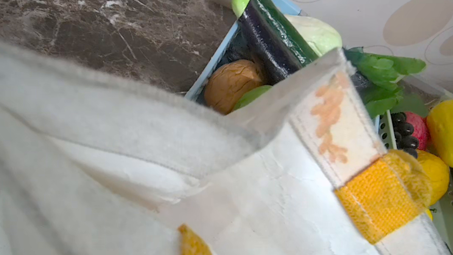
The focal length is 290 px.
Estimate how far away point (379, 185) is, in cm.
14.1
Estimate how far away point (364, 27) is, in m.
0.52
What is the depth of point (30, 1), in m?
0.34
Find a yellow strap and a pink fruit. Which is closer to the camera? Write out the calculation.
Yellow strap: pixel (385, 195), depth: about 14.2 cm
Pink fruit: pixel (419, 121), depth: about 42.0 cm
Comparison: 14.2 < 42.0
Closer: yellow strap
